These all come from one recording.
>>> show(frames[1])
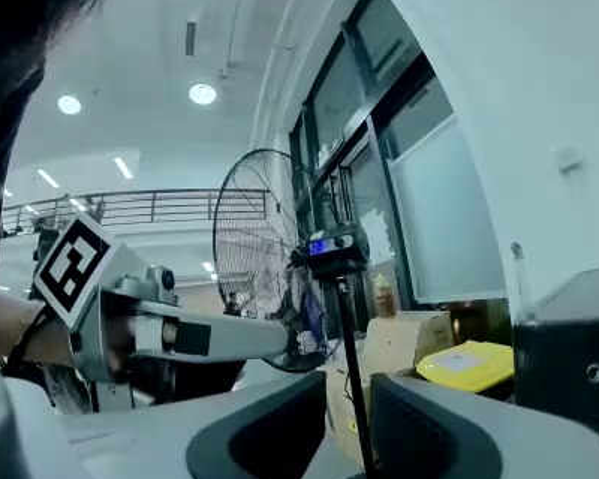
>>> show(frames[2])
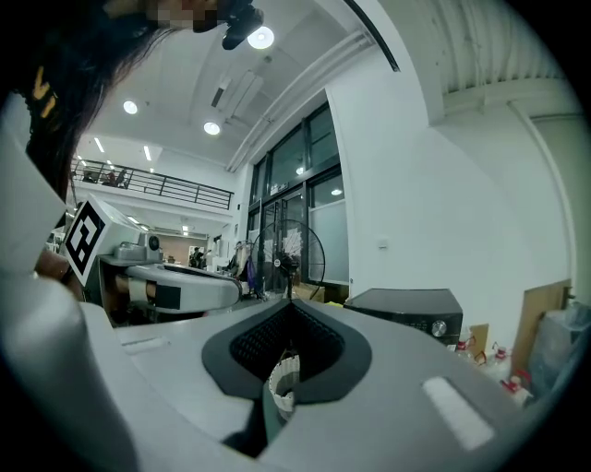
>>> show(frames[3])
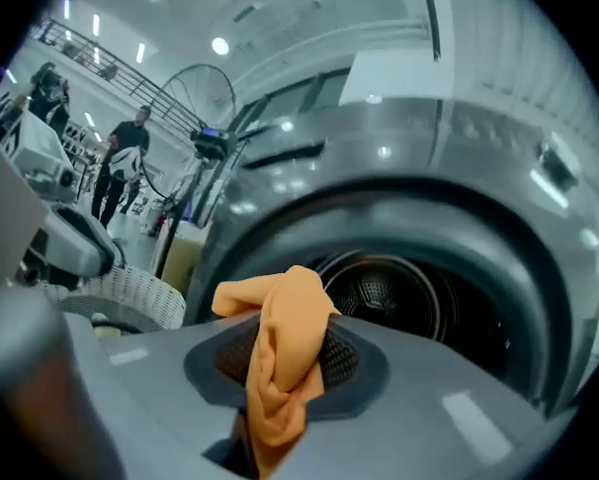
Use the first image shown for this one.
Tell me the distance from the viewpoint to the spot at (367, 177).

7.3ft

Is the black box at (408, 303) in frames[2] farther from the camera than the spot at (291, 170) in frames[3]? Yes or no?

Yes

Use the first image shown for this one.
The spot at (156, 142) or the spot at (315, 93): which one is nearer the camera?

The spot at (315, 93)

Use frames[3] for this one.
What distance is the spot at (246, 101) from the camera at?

11.1ft

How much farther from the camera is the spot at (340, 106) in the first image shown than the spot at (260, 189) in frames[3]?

9.1ft

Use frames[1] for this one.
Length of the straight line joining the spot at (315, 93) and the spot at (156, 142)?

12.6ft

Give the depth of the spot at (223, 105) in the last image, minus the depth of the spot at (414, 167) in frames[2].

9.0ft

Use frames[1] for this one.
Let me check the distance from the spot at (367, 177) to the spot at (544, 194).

5.8ft

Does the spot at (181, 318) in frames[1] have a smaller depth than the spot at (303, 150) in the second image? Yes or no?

Yes

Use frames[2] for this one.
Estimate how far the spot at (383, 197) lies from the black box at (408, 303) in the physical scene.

3.5ft

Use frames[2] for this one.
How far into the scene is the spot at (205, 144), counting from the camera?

13.7ft

